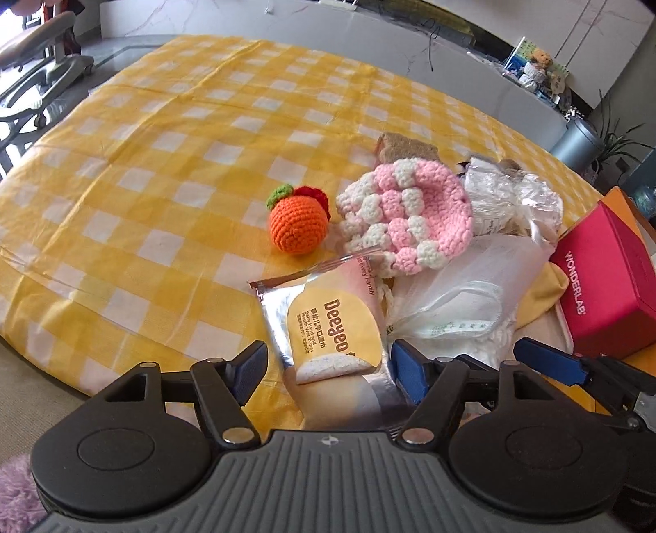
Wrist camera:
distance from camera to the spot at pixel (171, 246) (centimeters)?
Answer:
19.8 cm
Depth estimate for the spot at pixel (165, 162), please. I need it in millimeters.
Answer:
233 mm
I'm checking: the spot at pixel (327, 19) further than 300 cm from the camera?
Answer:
nope
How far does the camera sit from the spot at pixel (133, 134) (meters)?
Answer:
0.242 m
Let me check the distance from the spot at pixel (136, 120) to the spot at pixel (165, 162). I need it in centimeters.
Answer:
9.6 cm
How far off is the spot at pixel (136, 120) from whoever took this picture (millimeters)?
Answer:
254 mm
